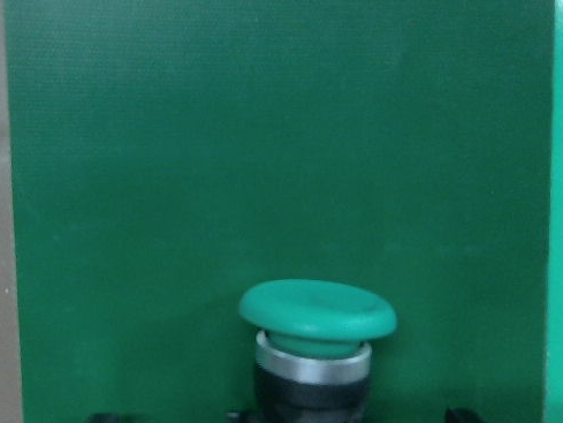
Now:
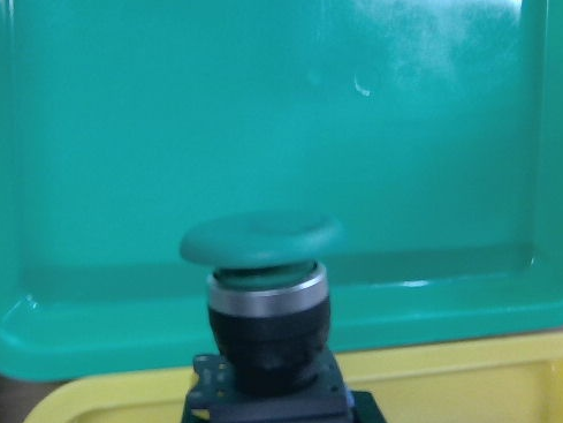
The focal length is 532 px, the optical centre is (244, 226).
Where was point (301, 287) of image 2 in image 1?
moved
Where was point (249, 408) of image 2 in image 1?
moved
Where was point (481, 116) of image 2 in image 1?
out of view
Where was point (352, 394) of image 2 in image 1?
on the gripper
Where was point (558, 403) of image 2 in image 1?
out of view
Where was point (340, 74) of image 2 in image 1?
out of view
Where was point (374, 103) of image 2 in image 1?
out of view
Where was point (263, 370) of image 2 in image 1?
moved
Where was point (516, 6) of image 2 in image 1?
out of view
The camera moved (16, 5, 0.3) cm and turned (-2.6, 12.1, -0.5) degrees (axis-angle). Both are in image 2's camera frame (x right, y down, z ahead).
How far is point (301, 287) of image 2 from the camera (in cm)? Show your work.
Match in image 1: it moved, so can't triangulate
Depth by eye ≈ 12.0 cm
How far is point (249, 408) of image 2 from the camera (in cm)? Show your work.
Match in image 1: it moved, so can't triangulate
Depth by eye ≈ 12.1 cm
